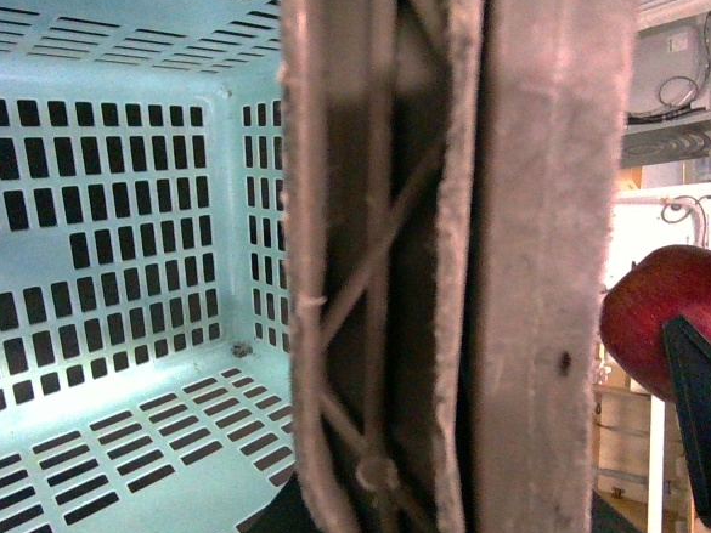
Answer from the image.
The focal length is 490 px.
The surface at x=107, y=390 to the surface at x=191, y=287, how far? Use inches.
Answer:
2.7 inches
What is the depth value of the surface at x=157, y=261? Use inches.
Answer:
9.7 inches
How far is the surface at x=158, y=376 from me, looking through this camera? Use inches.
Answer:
8.5 inches
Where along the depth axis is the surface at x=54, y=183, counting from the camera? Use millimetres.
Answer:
198 millimetres
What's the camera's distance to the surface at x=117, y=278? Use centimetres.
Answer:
22.1 centimetres
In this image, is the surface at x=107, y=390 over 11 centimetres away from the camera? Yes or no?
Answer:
yes
